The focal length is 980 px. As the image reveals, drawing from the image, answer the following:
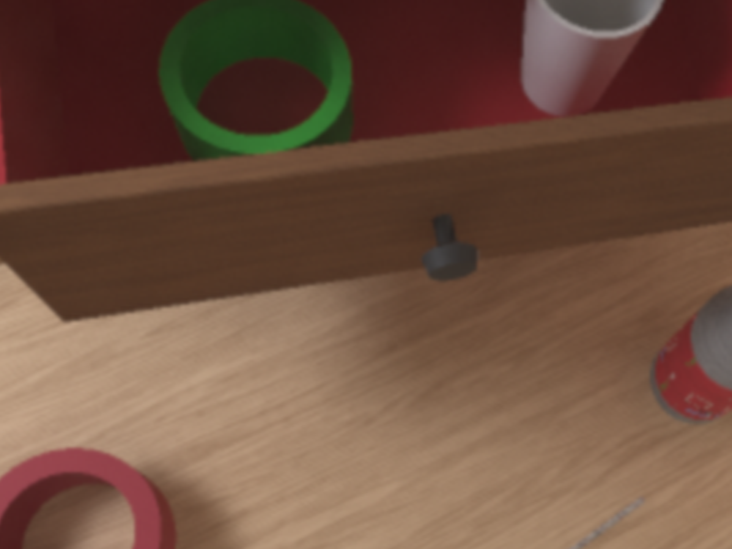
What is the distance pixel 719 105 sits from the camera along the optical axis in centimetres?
42.9

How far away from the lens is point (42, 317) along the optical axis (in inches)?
27.72

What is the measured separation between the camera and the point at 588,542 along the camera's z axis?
639mm

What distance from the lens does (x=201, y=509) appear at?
65.8 cm

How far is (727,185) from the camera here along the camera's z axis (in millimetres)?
499

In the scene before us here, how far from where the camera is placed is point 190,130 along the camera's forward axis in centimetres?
52.0

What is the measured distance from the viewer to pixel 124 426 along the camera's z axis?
67.7 centimetres

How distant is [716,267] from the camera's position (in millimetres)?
712
